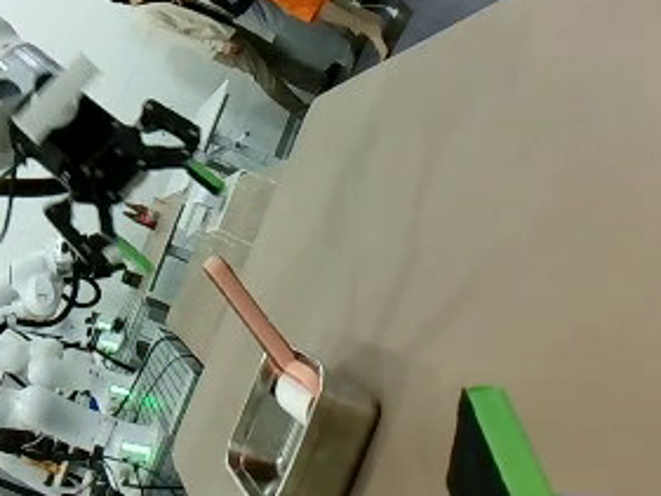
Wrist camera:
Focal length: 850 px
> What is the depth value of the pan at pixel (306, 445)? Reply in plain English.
Roughly 0.610 metres from the viewpoint.
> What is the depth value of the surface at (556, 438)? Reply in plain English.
Roughly 0.440 metres from the viewpoint.
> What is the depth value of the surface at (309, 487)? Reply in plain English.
Roughly 0.619 metres from the viewpoint.
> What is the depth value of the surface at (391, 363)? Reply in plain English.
Roughly 0.670 metres from the viewpoint.
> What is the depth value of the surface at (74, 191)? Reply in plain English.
Roughly 0.702 metres from the viewpoint.
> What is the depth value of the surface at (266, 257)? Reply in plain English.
Roughly 1.174 metres from the viewpoint.
